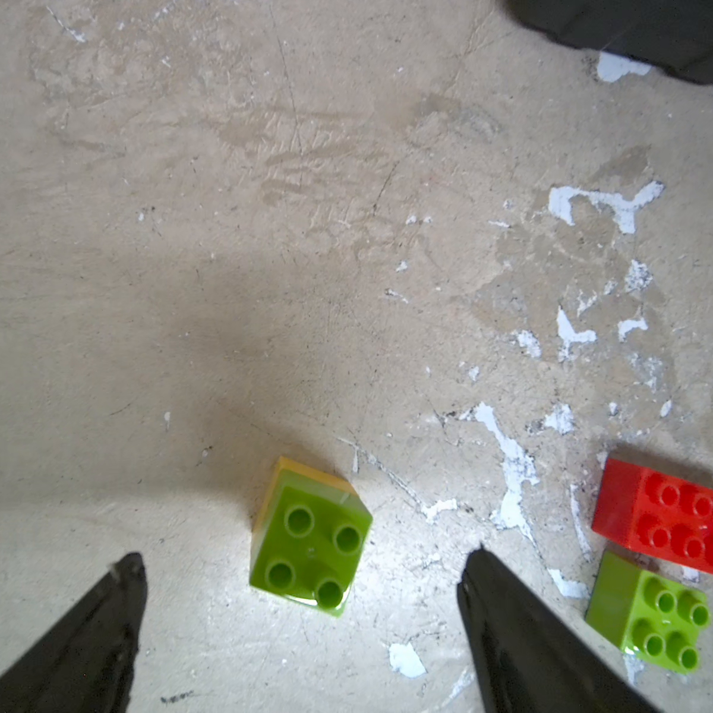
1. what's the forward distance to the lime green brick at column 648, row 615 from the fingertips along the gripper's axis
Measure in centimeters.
3.4 centimetres
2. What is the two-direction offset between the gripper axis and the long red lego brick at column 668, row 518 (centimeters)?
14.5 centimetres to the right; 4.2 centimetres down
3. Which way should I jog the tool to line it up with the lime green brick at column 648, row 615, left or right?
Right
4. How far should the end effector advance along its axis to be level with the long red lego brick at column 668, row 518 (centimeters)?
5.3 centimetres
